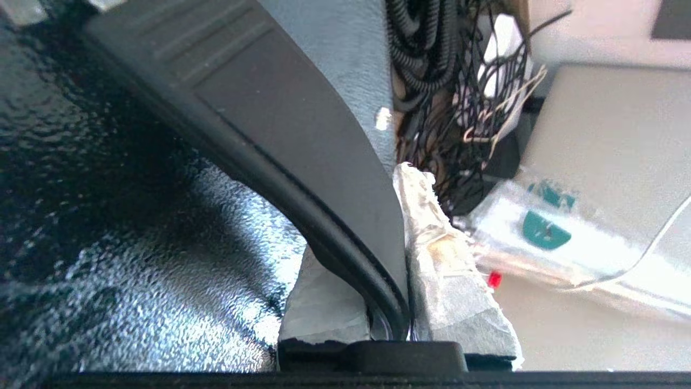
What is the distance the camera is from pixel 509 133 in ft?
3.113

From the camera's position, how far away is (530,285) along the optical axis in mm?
771

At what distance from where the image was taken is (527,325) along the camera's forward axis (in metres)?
0.751

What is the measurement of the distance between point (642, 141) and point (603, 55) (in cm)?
23.3

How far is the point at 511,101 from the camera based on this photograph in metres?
0.865

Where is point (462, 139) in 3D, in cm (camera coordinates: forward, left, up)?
(82.2, -27.4, 13.2)

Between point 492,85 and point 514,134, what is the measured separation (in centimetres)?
24.0

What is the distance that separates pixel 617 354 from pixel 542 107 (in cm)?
59.8

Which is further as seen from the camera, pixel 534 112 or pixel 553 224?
pixel 534 112

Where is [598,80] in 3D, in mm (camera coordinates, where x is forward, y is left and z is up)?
(847, -628, 285)

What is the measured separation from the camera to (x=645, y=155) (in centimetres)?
76.3

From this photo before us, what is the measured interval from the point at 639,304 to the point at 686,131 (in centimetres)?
39.4

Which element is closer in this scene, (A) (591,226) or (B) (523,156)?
(A) (591,226)

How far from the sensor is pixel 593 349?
70.1 centimetres

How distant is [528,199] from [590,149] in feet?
0.961

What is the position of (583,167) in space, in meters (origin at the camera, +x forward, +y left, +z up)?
(0.812, -0.563, 0.063)

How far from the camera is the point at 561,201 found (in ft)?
2.355

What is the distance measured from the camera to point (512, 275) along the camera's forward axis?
2.555 feet

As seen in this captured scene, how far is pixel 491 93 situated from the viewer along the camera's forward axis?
775mm

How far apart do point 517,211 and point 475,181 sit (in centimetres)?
24.8
